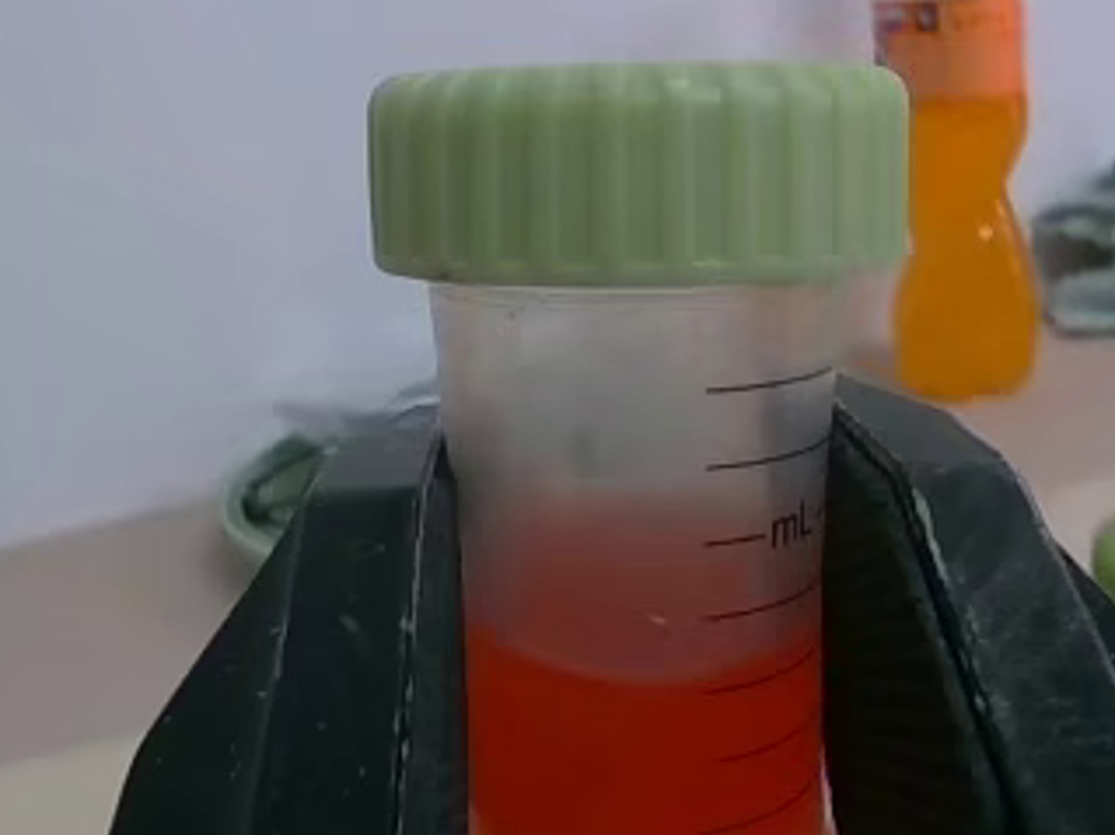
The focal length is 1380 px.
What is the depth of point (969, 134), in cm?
57.4
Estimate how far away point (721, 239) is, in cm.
7.5
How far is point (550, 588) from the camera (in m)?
0.09
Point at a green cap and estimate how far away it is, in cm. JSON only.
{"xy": [662, 172], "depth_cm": 7.5}
